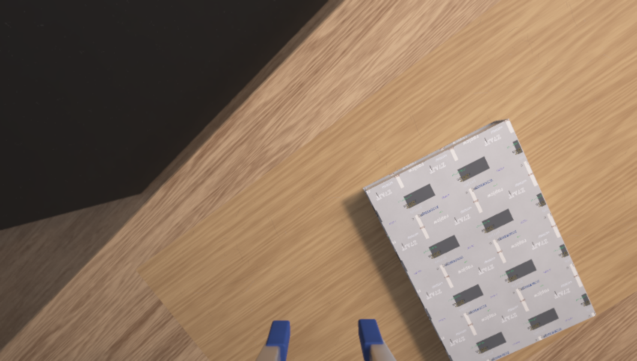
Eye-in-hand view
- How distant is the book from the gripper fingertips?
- around 18.2 centimetres
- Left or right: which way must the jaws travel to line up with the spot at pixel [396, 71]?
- right
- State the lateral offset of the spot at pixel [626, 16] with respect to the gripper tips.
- right by 26.3 centimetres
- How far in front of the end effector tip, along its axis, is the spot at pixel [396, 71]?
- around 13.5 centimetres
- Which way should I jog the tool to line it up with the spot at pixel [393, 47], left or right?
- right
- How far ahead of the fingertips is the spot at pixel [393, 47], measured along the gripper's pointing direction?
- around 13.5 centimetres
